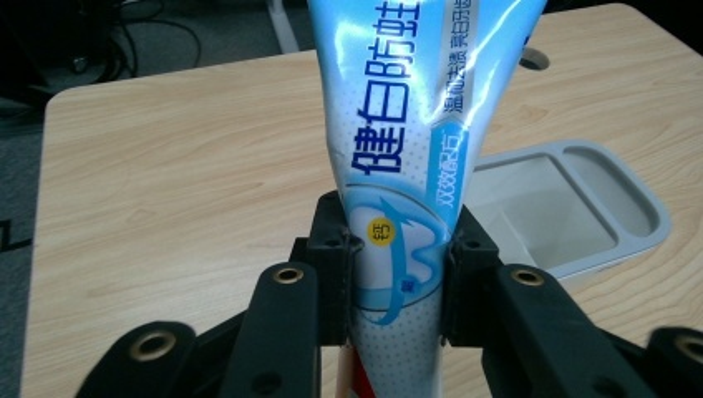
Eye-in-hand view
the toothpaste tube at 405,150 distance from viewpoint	7.9 centimeters
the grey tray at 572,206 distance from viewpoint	21.2 centimeters
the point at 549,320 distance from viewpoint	6.0 centimeters
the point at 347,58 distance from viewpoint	7.9 centimeters
